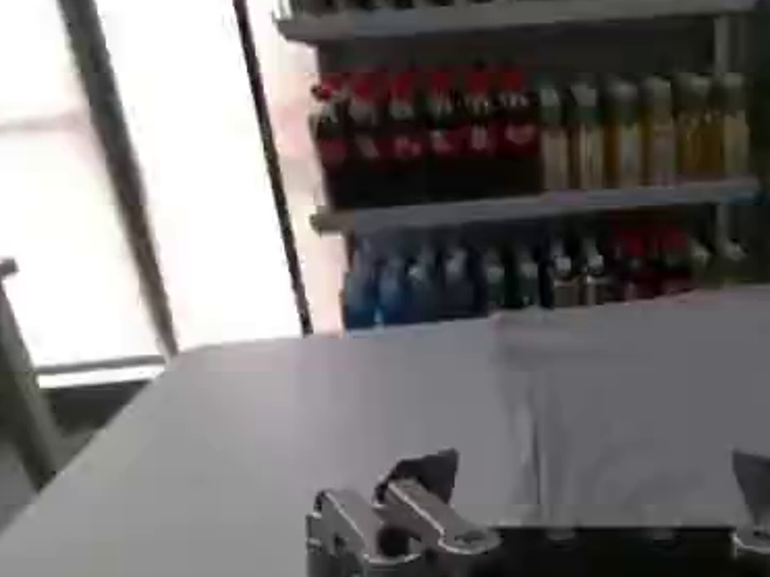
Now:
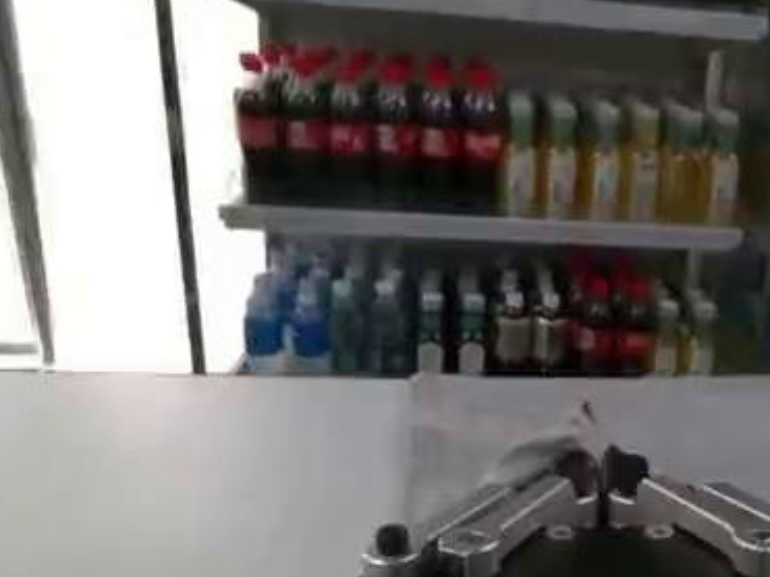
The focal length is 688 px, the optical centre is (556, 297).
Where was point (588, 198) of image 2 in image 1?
[617, 168]
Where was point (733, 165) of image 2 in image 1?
[742, 121]
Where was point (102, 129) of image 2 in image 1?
[194, 164]
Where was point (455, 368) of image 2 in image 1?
hidden
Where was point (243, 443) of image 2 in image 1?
[393, 362]
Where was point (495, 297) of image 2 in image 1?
[546, 264]
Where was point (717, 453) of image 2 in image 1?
[705, 337]
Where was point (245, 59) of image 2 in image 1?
[316, 91]
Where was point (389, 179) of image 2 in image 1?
[445, 175]
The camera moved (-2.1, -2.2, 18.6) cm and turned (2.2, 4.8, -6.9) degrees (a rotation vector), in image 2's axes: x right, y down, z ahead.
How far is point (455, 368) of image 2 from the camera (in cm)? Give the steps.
Match in image 1: hidden, so can't triangulate
Depth by eye ≈ 126.4 cm
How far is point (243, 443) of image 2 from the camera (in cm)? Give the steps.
Match in image 1: (393, 362)
Lens distortion: small
Without the rotation = (393, 362) rotated by (-2.2, -4.8, 6.9) degrees = (322, 366)
Parallax in x = 322 − 243 = 79 px
Pixels from centre = 322 − 556 = -234 px
Depth = (focal length × move right − pixels from centre × move ahead) ÷ parallax = (688 × (-2.1) − (-234) × 18.6) ÷ 79 = (-1444.8 − (-4352.4)) ÷ 79 = 2907.6 ÷ 79 = 36.8 cm
